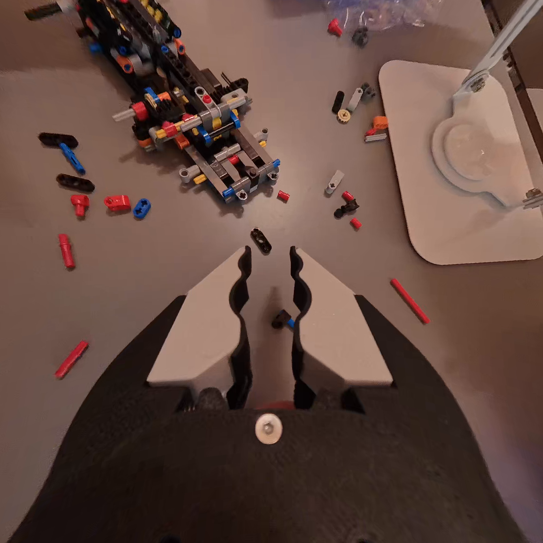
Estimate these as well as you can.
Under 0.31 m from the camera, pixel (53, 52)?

Yes

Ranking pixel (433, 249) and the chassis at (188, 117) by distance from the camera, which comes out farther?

pixel (433, 249)

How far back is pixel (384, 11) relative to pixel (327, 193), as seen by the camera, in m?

0.041

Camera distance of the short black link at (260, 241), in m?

0.186

